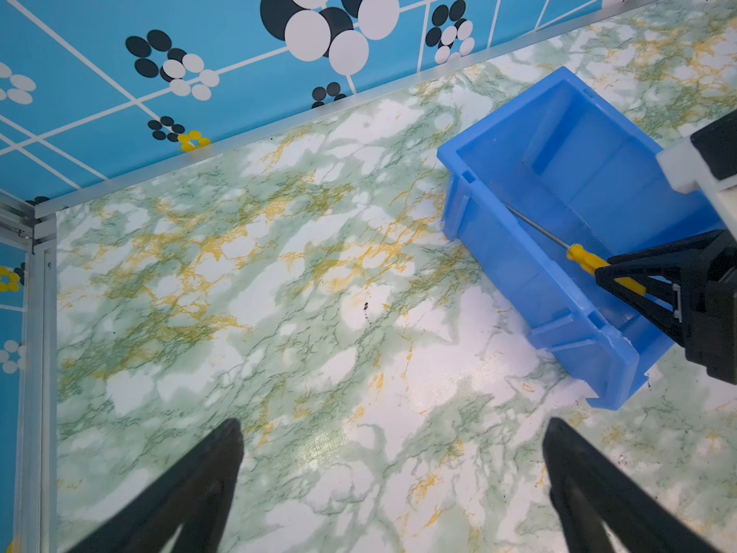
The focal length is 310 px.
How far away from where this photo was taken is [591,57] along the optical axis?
413mm

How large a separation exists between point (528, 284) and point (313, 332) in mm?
214

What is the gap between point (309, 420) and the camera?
12.20 inches

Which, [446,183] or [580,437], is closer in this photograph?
[580,437]

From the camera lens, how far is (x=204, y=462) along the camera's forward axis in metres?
0.085

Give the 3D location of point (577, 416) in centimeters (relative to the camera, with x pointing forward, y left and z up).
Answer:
(29.2, -20.0, -12.5)

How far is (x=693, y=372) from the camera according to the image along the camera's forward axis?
0.294m

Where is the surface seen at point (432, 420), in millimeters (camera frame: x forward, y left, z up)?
(301, -62, -129)

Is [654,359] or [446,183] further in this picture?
[446,183]

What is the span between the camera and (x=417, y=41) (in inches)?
16.30

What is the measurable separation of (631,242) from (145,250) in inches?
21.05

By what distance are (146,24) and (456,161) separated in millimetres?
328

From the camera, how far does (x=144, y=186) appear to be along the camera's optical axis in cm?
39.7

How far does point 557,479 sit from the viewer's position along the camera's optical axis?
0.280 feet

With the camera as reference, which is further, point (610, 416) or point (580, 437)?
point (610, 416)

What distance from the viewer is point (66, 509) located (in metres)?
0.303

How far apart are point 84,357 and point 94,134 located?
23.9cm

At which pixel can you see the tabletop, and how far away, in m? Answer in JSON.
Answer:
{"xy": [264, 296], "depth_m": 0.347}
